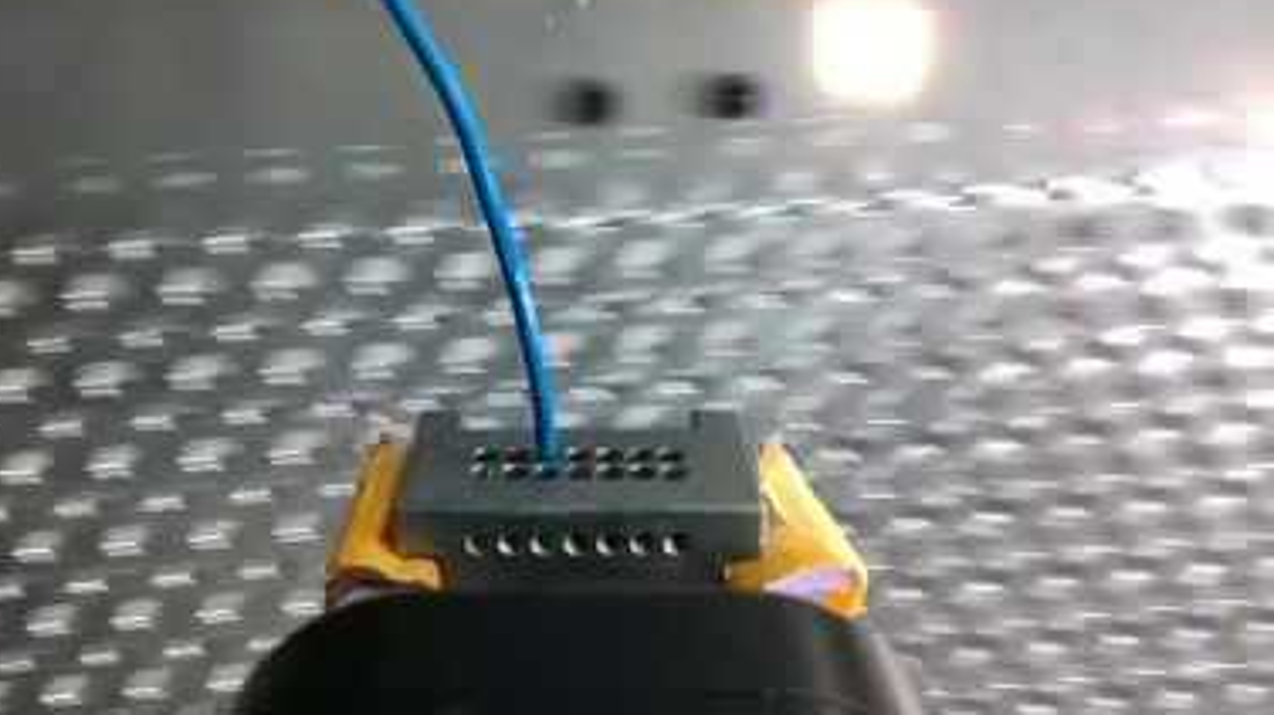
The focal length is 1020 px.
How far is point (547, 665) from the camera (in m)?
0.07
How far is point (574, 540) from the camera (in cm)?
11.2
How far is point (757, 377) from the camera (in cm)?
24.1
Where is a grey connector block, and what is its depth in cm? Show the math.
Pixel: (631, 516)
Opposite edges: (398, 501), (760, 501)
Apparent span = 760 - 398 = 362 px
Real span ≈ 4.0 cm
Distance from the camera = focal length · real span / apparent span = 1020 · 4.0 / 362 = 11.3 cm
